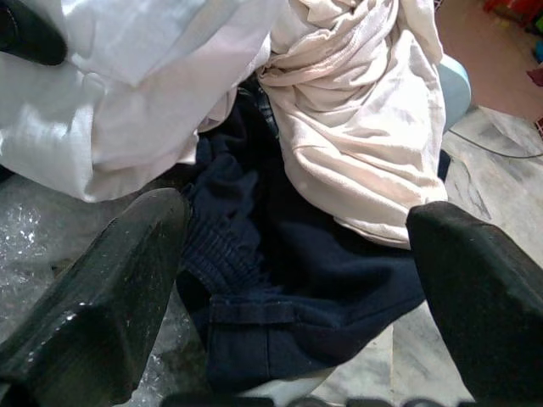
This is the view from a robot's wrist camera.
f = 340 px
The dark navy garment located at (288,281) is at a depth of 0.214 metres.
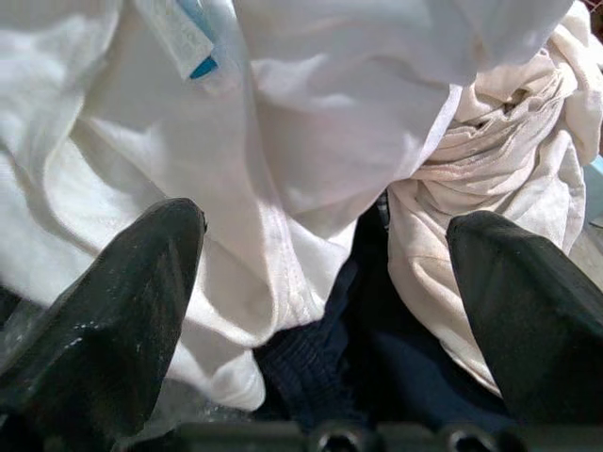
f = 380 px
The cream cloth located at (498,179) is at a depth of 0.200 metres.
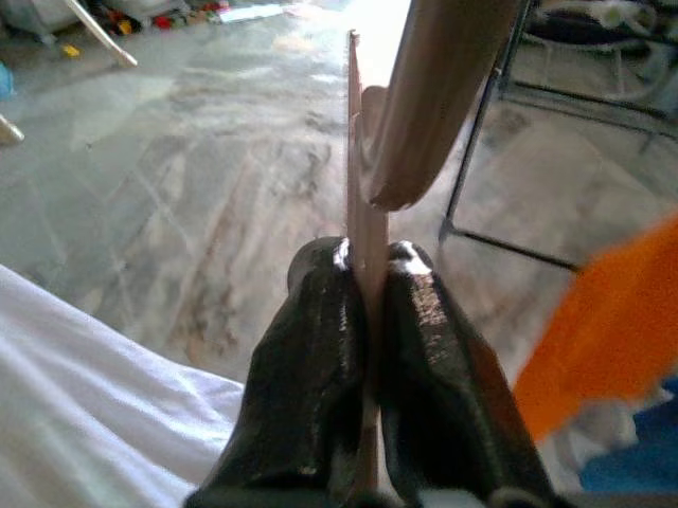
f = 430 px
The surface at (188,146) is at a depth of 1.233 metres.
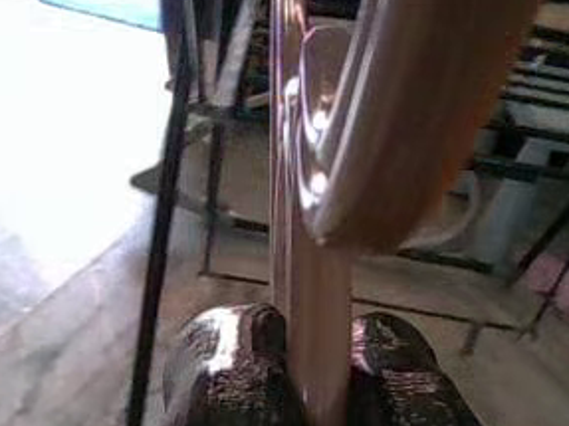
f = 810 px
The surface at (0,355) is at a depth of 1.088 metres.
